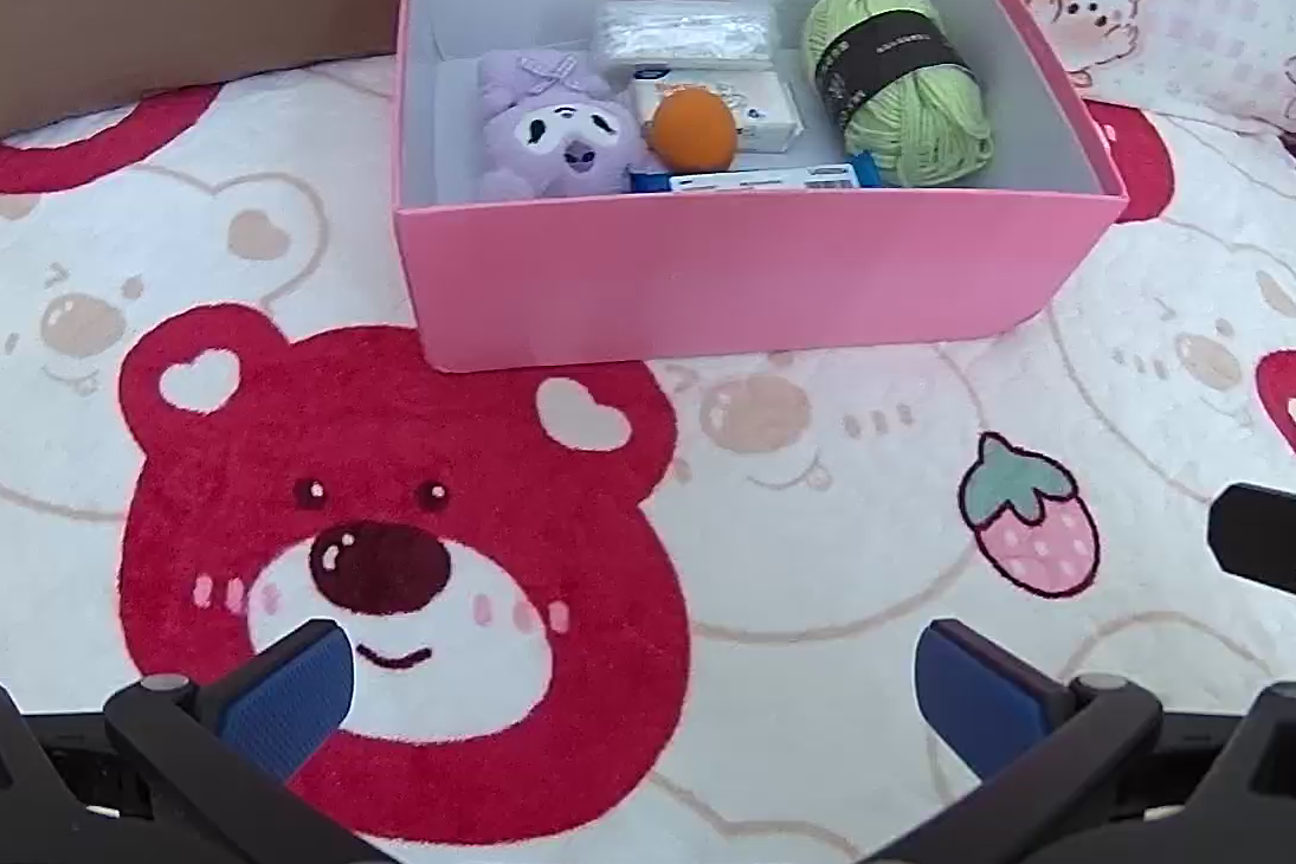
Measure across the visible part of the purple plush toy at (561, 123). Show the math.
Physical size ≈ 7.1 cm
Opposite edges: (484, 125), (637, 122)
Size in pixels = √((637 − 484)² + (125 − 122)²) = 153 px
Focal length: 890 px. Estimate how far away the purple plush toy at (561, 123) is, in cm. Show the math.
Depth = focal length × physical size ÷ size in pixels = 890 × 7.1 ÷ 153 = 41.3 cm
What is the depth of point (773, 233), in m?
0.307
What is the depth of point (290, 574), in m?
0.322
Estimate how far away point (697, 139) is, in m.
0.390
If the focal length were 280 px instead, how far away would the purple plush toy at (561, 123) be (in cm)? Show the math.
Depth = focal length × physical size ÷ size in pixels = 280 × 7.1 ÷ 153 = 13.0 cm
